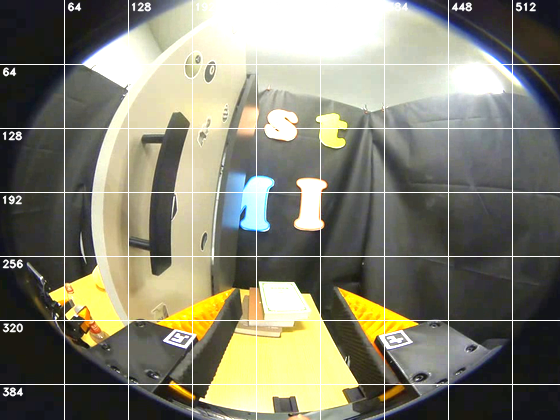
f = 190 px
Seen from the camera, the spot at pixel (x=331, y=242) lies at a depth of 91 centimeters.
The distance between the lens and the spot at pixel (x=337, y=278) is 89 centimeters.
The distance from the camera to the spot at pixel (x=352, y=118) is 94 centimeters.
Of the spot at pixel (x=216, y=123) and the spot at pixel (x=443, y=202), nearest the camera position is the spot at pixel (x=216, y=123).
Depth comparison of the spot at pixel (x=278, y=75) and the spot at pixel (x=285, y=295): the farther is the spot at pixel (x=278, y=75).
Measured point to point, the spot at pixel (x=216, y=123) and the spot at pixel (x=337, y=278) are 94 centimeters apart.
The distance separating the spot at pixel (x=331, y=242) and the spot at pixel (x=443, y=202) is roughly 58 centimeters.
